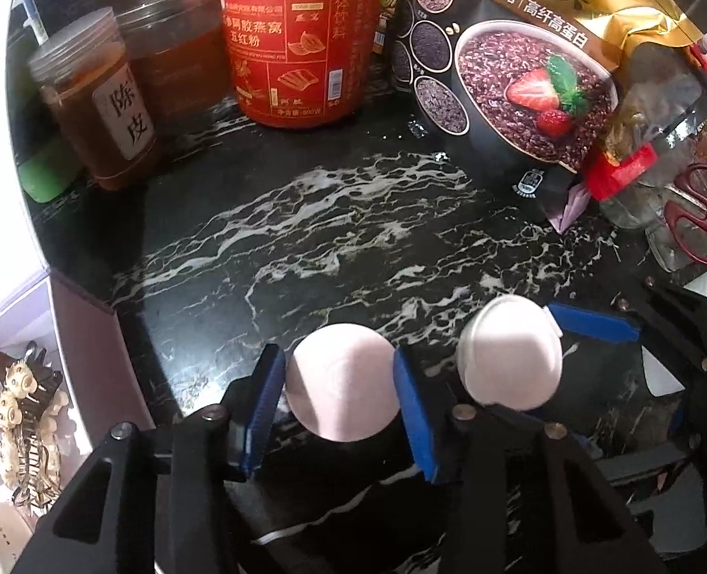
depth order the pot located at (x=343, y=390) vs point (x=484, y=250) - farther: point (x=484, y=250)
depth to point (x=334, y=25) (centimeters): 12.8
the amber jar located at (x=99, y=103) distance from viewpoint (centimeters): 10.9
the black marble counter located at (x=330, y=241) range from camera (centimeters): 17.3
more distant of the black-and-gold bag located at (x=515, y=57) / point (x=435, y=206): point (x=435, y=206)
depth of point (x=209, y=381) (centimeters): 13.8
